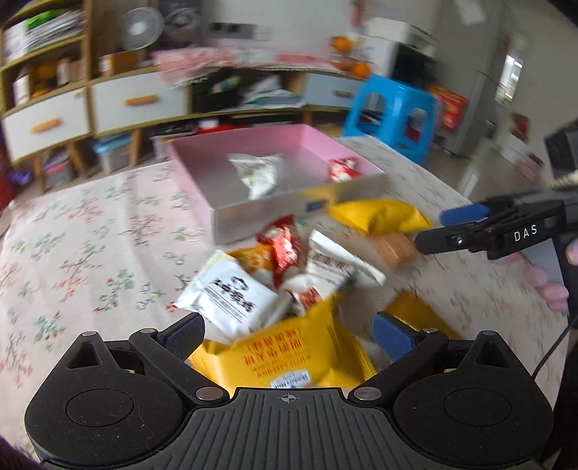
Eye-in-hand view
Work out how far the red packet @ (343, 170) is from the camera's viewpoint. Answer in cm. 36.7
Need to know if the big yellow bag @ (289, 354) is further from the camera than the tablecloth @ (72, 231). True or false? false
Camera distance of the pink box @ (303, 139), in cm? 47.6
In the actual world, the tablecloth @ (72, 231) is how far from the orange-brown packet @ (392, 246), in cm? 37.9
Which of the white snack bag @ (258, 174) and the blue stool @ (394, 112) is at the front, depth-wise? white snack bag
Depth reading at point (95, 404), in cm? 4.5
